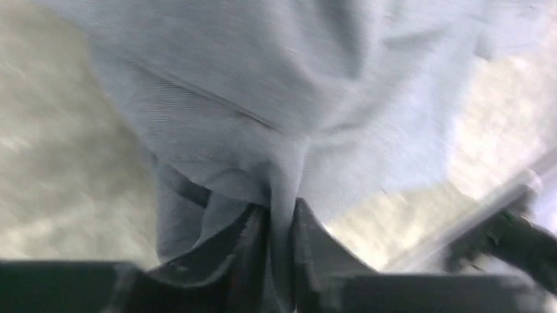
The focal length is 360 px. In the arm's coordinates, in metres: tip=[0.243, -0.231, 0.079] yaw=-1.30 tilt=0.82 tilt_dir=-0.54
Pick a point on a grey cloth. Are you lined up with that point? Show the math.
Grey cloth: pixel (282, 67)
Spot straight below the gripper: (207, 156)
Offset right in the picture ≈ 0.026 m
Offset up in the picture ≈ 0.050 m
Picture right, in the arm's axes = (cos(yaw), sin(yaw)) = (cos(-1.30), sin(-1.30)) = (0.267, -0.964)
Picture up, in the arm's axes = (-sin(yaw), cos(yaw)) = (0.964, 0.267)
Move = offset right × picture right + offset up × picture up = 0.026 × (0.267, -0.964) + 0.050 × (0.964, 0.267) = (0.055, -0.012) m
Target = tip + move = (0.243, -0.231) + (0.055, -0.012) = (0.298, -0.243) m
Distance to move = √(0.055² + (-0.012)²) = 0.056 m
Lined up (within 0.02 m)? 0.056 ≥ 0.02, so no
